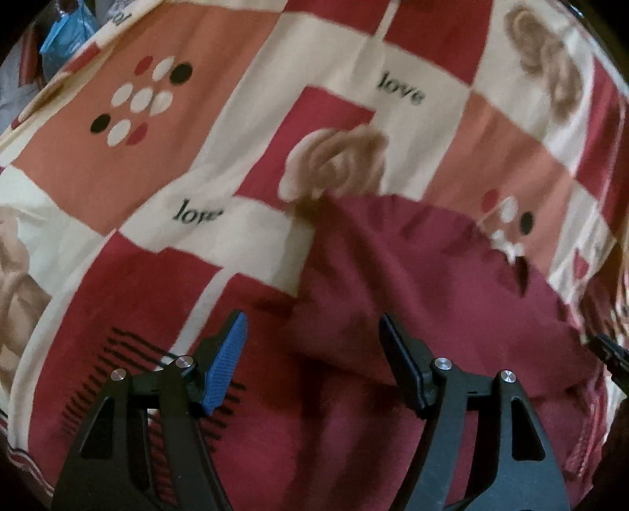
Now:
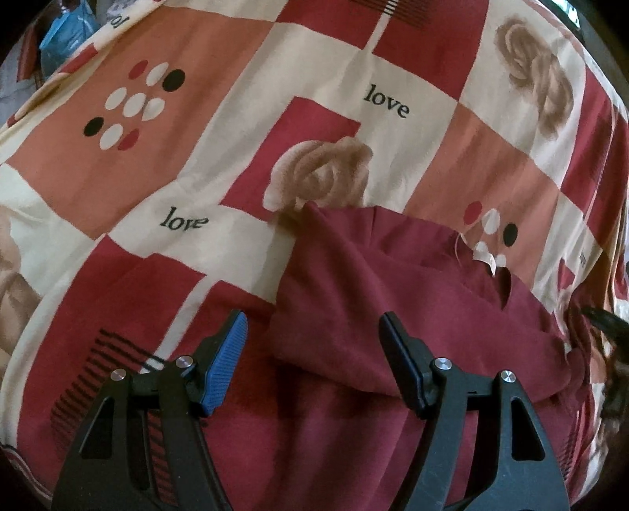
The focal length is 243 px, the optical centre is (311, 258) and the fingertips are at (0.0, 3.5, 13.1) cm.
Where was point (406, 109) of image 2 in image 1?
[420, 97]
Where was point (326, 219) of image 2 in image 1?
[345, 208]
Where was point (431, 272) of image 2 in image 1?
[453, 260]
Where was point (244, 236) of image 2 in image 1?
[261, 226]
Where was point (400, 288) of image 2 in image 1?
[422, 277]
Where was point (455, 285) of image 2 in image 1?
[476, 274]
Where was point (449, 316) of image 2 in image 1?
[471, 305]
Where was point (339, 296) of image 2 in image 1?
[362, 287]
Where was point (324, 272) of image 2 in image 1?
[346, 263]
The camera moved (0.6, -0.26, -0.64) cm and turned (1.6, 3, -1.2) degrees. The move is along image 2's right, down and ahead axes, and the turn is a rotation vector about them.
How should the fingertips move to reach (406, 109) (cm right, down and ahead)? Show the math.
Same point in image 1: (420, 97)
Lens distortion: too large to triangulate
Depth by eye ≈ 22.9 cm
Right of the camera ≈ 11.0 cm
Down from the camera ≈ -17.3 cm
Offset = (right, down, depth) − fingertips = (11.0, -17.3, 22.9) − (0.0, 3.5, 13.1) = (11.0, -20.8, 9.8) cm
Between the fingers? no
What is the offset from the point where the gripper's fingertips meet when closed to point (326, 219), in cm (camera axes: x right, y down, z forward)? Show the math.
Same point in image 1: (345, 208)
Lens distortion: small
Corrected for the turn = (345, 208) rotated by (-1.6, -3, 1.2) degrees = (333, 216)
Shift in x = 333 − 326 = 7 px, too small to triangulate
Depth by eye ≈ 19.5 cm
Right of the camera = (x − centre x) × depth ÷ focal length = (326 − 311) × 19.5 ÷ 243 = 1.2 cm
Down from the camera = (y − centre y) × depth ÷ focal length = (219 − 258) × 19.5 ÷ 243 = -3.1 cm
Offset = (right, down, depth) − fingertips = (1.2, -3.1, 19.5) − (0.0, 3.5, 13.1) = (1.2, -6.6, 6.4) cm
Between the fingers? no
